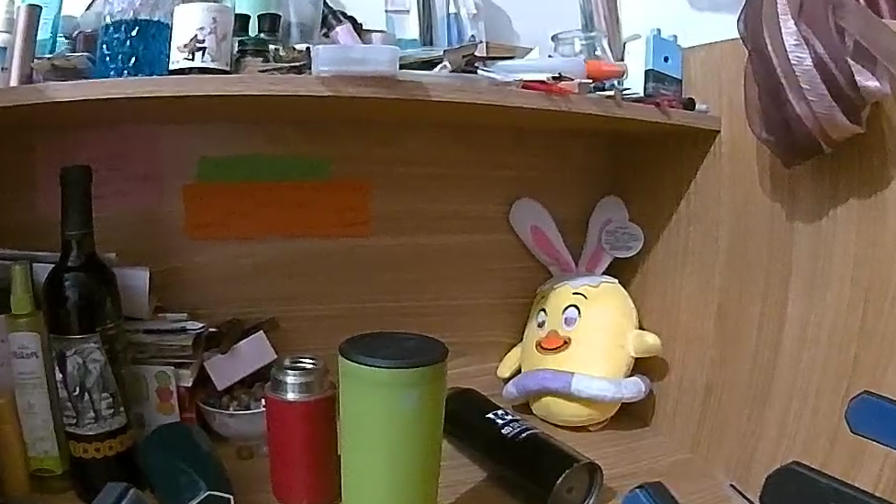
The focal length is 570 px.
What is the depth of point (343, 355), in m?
0.317
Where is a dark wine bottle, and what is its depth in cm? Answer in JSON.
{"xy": [82, 331], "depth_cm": 40.5}
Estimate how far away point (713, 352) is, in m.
0.521
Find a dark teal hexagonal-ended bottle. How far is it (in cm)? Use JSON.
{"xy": [187, 478], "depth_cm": 41.2}
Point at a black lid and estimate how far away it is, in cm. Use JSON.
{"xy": [393, 351], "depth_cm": 32.1}
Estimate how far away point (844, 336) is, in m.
0.357
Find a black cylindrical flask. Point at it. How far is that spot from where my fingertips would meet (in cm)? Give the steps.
Where the fingertips would meet: pixel (385, 475), depth ≈ 13.1 cm
Black cylindrical flask: pixel (520, 455), depth ≈ 46.8 cm
Ahead = object depth - fingertip depth = 46.8 - 13.1 = 33.7 cm
Right of the fingertips ≈ 11.6 cm
Down from the fingertips ≈ 7.5 cm
Distance = √(ahead² + right² + down²) = √(33.7² + 11.6² + 7.5²) = 36.4 cm
